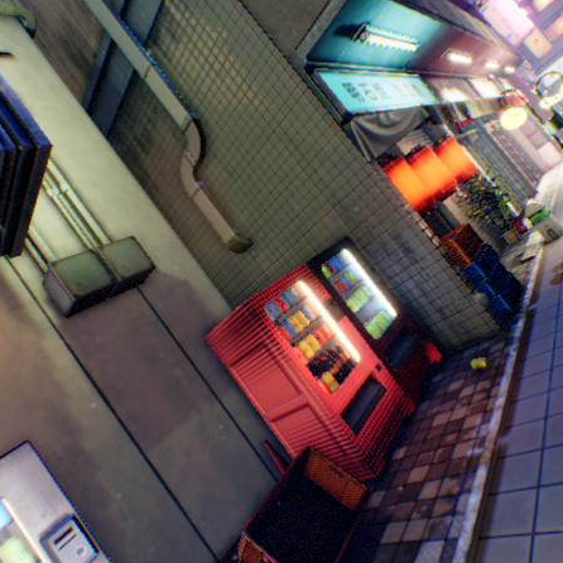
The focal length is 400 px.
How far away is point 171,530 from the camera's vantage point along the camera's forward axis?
340 centimetres

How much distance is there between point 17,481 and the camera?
224 cm

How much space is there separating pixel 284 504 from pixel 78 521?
1.70 meters

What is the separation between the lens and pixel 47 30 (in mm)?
7704

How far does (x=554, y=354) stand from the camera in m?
3.66

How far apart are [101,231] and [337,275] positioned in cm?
307

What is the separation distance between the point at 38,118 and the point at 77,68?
3.77 m

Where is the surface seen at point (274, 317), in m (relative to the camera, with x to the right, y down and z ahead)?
(-0.07, 0.37, 4.20)

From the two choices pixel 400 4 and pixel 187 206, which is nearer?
pixel 400 4

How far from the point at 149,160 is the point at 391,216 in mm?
4656

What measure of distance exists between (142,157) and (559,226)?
7453mm

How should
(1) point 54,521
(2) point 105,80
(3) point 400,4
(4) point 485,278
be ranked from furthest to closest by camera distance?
(2) point 105,80 → (3) point 400,4 → (4) point 485,278 → (1) point 54,521

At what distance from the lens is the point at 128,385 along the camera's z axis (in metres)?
3.78

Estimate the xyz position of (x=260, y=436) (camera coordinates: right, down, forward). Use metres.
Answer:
(-0.22, 1.65, 4.33)

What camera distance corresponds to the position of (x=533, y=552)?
2117 mm

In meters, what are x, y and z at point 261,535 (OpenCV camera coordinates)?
(-0.15, 1.99, 3.18)

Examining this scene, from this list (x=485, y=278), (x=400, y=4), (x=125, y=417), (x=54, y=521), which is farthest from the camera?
(x=400, y=4)

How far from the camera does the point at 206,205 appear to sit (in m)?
6.67

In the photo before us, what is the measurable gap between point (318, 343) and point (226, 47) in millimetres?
4352

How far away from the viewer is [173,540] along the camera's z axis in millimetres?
3379

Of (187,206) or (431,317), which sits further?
(187,206)

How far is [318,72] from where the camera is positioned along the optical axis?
5.27 metres

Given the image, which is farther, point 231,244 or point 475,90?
point 475,90
